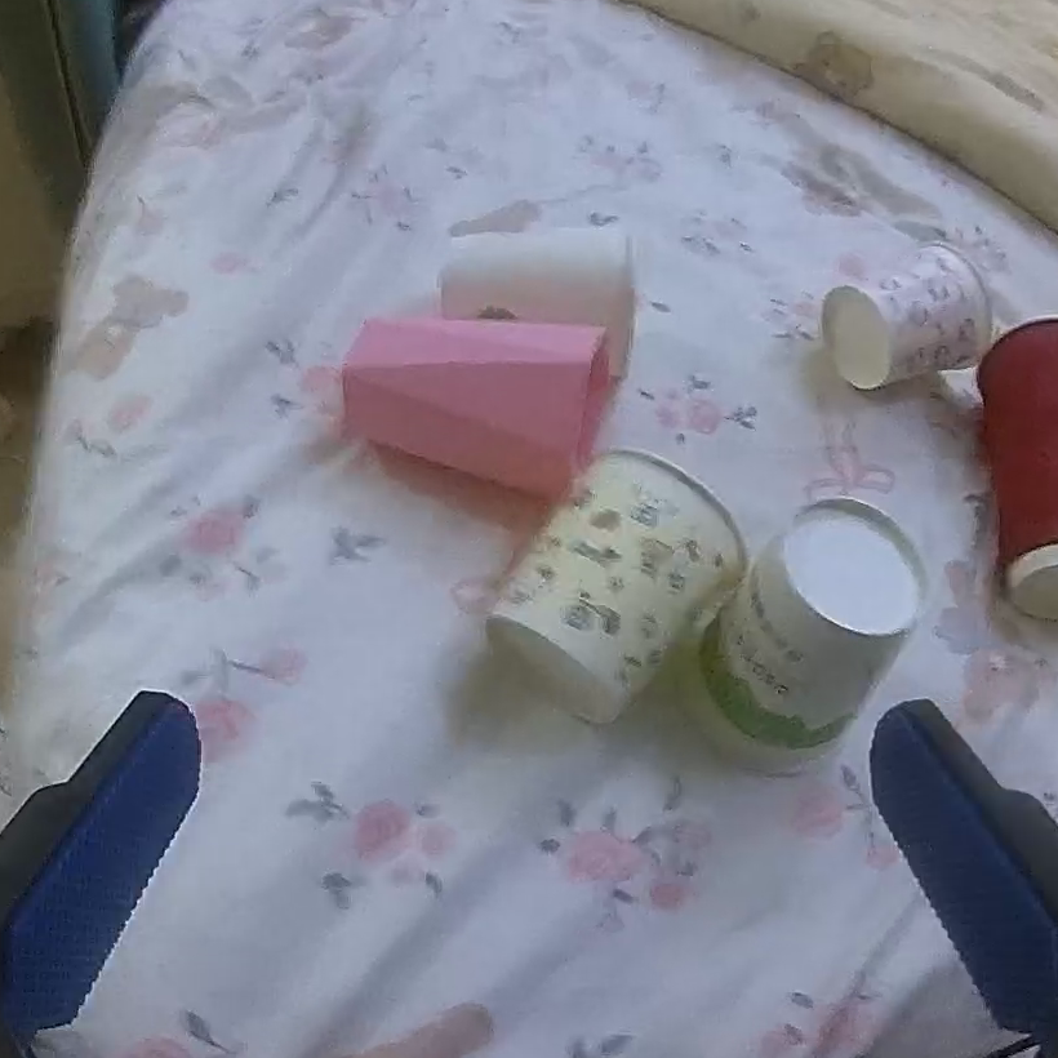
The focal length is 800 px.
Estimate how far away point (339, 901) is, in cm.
20.8
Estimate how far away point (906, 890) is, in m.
0.23
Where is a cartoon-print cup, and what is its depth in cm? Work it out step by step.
Location: (617, 581)
Edge pixels: (533, 677), (699, 483)
Apparent span = sqrt((699 - 533)**2 + (677 - 483)**2) = 255 px
Real span ~ 8.1 cm
Distance from the camera = focal length * real span / apparent span = 800 * 8.1 / 255 = 25.4 cm
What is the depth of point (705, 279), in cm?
41.7
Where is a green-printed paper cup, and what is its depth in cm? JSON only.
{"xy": [800, 649], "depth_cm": 22.2}
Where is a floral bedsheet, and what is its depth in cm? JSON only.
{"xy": [529, 888], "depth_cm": 22.4}
